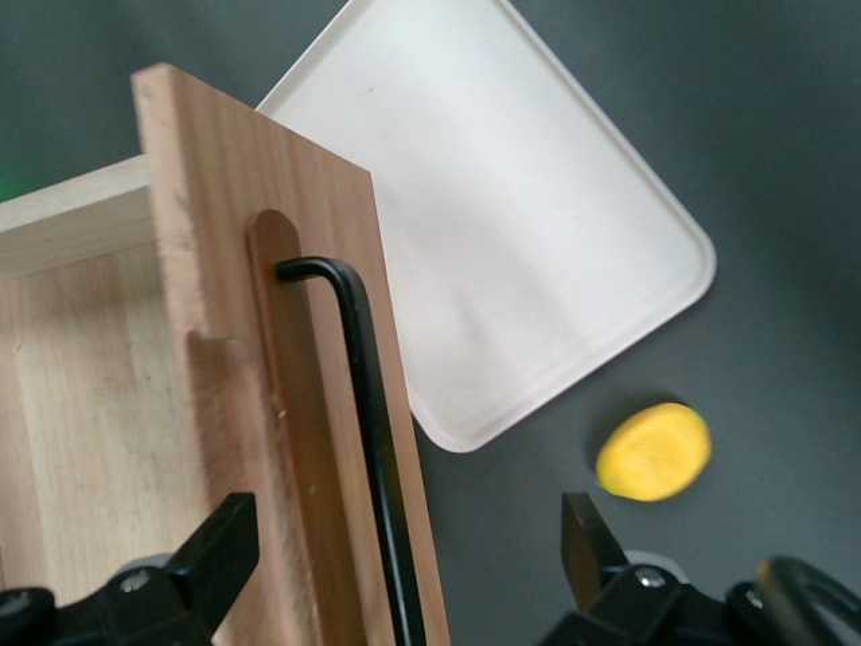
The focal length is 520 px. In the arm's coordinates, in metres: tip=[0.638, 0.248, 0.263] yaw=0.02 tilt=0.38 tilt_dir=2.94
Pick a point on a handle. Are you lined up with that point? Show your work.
Handle: at (366, 404)
Spot straight below the gripper: (556, 372)
Error right in the image ~ -0.019 m
Error up in the image ~ 0.026 m, ignoring height (the point only appears below the landing spot because of the viewpoint)
Image right, in the arm's axes = (cos(yaw), sin(yaw)) = (cos(0.02), sin(0.02)) = (1.000, 0.020)
Image up, in the arm's axes = (-sin(yaw), cos(yaw)) = (-0.020, 1.000)
Move = error right * image right + error up * image up = -0.019 * (1.000, 0.020) + 0.026 * (-0.020, 1.000) = (-0.020, 0.026) m
Goal = tip + move = (0.638, 0.248) + (-0.020, 0.026) = (0.618, 0.274) m
Length of the move = sqrt((-0.020)**2 + 0.026**2) = 0.033 m
Lined up (within 0.02 m)? 0.033 >= 0.02, so no
